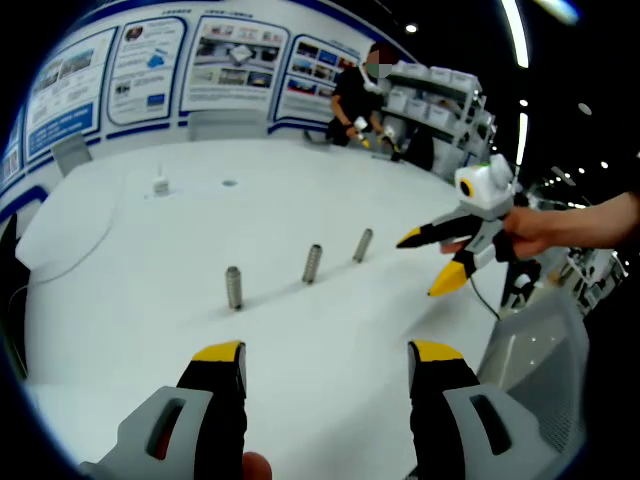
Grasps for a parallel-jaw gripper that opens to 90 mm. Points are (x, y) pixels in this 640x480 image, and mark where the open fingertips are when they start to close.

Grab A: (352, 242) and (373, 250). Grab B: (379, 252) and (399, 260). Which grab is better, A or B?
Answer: A

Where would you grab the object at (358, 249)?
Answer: [[350, 241], [375, 251]]

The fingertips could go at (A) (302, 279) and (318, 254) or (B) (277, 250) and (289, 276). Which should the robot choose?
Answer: A

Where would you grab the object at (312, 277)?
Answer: [[305, 254], [318, 279]]

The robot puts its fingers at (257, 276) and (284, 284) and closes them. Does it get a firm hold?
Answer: No

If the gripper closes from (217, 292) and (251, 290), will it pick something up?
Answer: Yes

